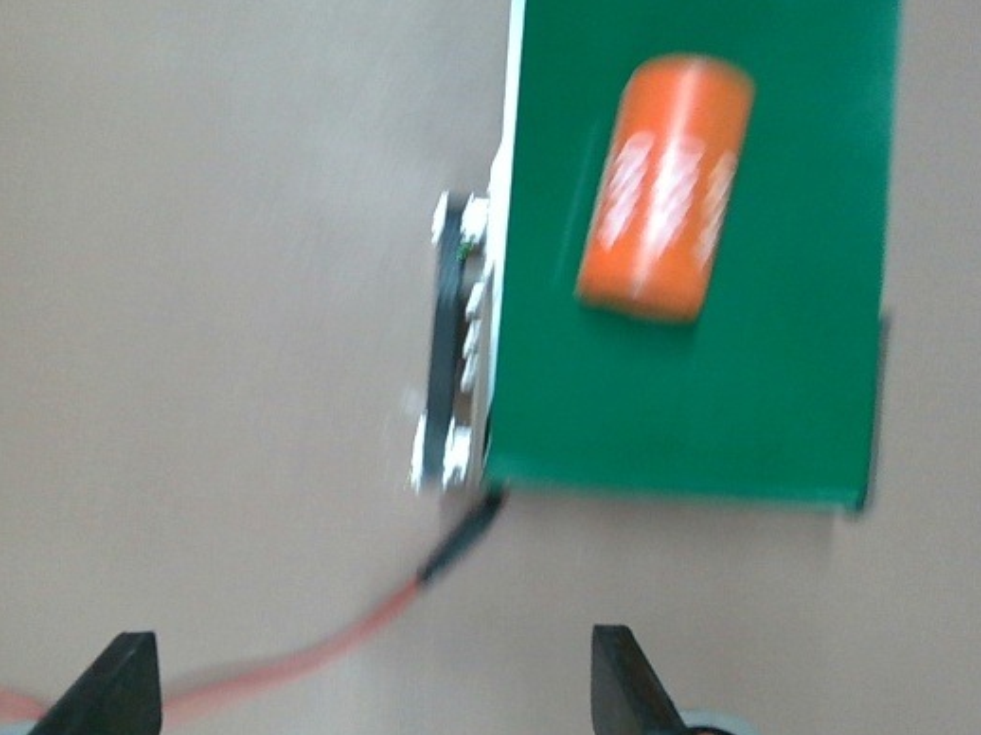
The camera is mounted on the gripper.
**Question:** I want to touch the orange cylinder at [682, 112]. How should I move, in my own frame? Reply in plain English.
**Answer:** Seen from the gripper's frame, the fingertips reach the orange cylinder by moving 0.10 meters right, 0.14 meters up and 0.11 meters forward.

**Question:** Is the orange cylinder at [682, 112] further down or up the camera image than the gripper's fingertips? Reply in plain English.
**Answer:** The orange cylinder at [682, 112] is further up in the camera image.

